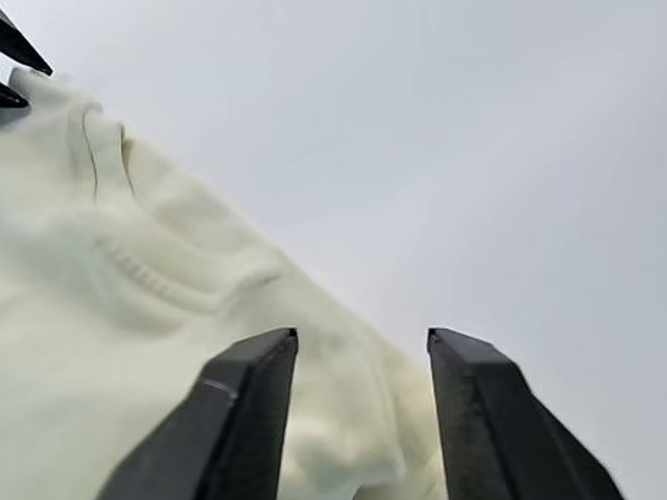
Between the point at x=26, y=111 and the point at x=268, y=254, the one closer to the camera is the point at x=268, y=254.
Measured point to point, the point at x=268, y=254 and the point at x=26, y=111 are 0.19 m apart.
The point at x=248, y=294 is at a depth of 0.16 m.
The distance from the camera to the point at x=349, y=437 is 0.11 m.
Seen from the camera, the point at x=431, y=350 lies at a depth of 0.10 m.
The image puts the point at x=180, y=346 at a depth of 0.15 m.
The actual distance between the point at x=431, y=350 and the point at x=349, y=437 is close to 0.04 m.
